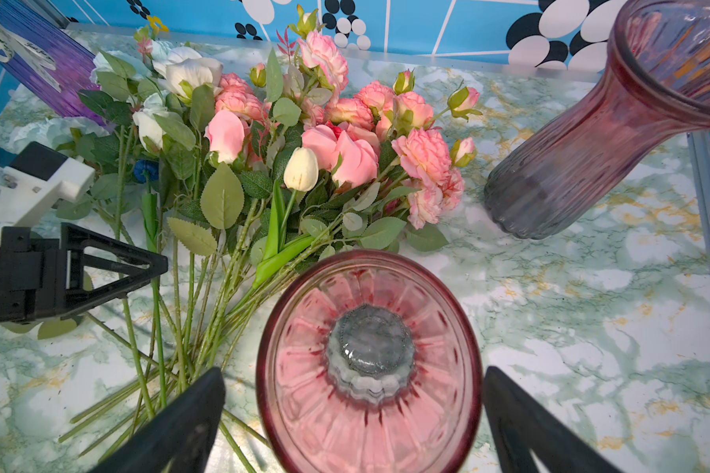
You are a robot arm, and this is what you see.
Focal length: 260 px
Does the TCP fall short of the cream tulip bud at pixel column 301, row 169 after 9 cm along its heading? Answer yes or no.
Yes
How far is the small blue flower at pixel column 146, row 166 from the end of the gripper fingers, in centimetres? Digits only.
44.5
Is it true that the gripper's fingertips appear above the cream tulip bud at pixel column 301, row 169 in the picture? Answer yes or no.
No
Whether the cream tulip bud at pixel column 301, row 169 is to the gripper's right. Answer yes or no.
No
